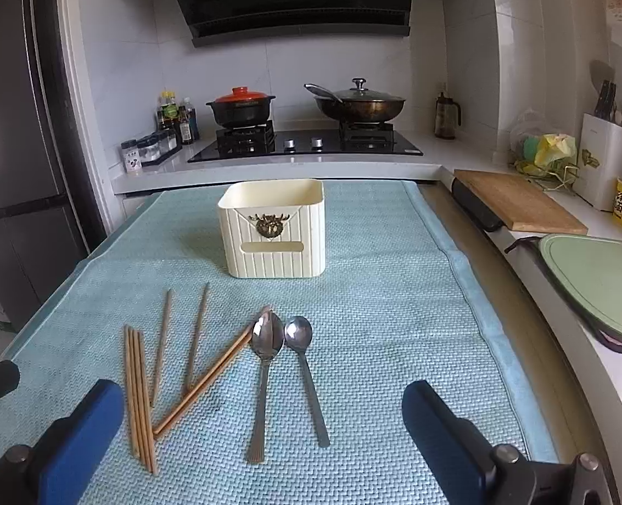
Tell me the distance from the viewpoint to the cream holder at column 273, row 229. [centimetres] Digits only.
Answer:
50.0
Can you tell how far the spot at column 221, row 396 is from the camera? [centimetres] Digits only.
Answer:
34.1
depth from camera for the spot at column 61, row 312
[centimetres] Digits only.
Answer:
47.2
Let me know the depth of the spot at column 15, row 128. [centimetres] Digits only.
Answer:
79.0
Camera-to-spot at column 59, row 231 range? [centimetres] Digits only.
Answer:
99.2
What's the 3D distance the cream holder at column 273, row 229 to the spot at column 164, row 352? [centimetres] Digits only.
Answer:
23.7
